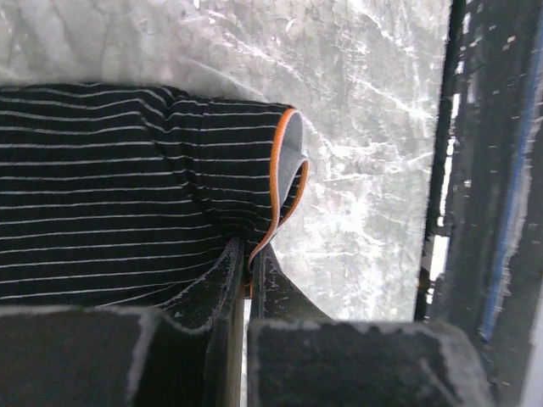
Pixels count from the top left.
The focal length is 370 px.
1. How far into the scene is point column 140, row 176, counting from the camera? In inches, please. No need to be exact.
~5 in
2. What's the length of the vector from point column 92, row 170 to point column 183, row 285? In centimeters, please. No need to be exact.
~6 cm
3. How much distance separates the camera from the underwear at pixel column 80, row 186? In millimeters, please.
~130 mm
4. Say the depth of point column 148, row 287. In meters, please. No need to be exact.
~0.15 m
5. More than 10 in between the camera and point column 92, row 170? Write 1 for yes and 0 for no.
0
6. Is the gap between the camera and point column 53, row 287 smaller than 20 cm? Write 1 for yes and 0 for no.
1
